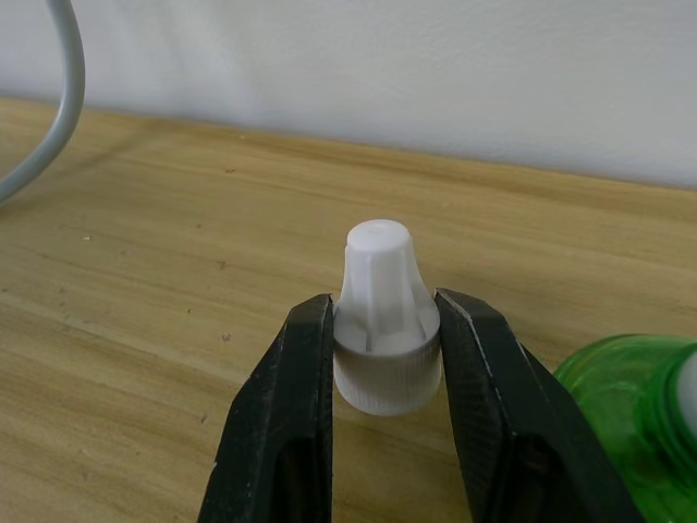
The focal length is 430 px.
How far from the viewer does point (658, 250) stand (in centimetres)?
13.2

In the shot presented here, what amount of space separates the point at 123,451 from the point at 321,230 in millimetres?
86

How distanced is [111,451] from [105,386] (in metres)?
0.019

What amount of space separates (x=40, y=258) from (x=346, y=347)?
127 millimetres

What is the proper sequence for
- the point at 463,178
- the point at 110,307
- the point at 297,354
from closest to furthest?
the point at 297,354 → the point at 110,307 → the point at 463,178

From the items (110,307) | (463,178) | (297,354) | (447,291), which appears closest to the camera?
(297,354)

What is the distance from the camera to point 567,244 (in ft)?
0.452

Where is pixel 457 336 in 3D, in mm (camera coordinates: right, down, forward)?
(22, 14, 84)

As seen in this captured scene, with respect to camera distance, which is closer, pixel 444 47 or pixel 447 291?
pixel 447 291

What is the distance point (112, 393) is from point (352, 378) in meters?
0.069

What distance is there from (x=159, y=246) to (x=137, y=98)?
11.6cm

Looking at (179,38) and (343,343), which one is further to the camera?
(179,38)

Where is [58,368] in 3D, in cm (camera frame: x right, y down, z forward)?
(-8.3, 3.0, 12.0)

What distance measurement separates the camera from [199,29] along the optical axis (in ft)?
0.574

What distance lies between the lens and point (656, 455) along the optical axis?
0.217 feet

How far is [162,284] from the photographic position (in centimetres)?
13.8

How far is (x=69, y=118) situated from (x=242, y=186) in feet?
0.286

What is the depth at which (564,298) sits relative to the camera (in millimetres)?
124

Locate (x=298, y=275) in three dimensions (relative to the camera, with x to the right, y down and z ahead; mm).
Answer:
(-16, 4, 136)

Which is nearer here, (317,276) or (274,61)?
(317,276)

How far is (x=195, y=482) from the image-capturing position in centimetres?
9.7

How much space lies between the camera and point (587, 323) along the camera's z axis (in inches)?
4.65

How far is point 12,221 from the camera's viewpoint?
163 millimetres
